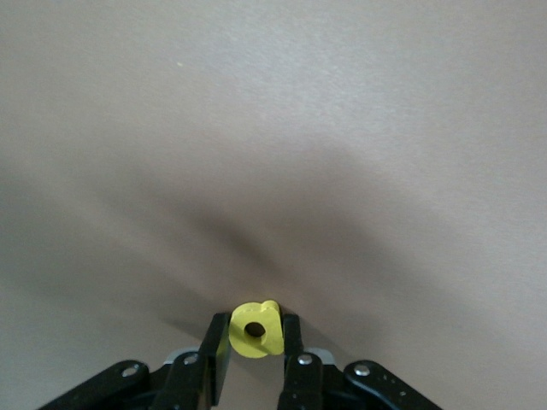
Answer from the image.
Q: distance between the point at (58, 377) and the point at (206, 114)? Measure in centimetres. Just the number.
15.5
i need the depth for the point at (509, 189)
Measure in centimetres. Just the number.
14.0
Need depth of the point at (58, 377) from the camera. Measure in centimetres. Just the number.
17.0
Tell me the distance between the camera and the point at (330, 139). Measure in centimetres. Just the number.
14.0
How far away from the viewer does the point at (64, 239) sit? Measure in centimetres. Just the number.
15.5
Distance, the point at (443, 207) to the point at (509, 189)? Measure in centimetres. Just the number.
2.9
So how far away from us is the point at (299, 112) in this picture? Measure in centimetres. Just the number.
13.8
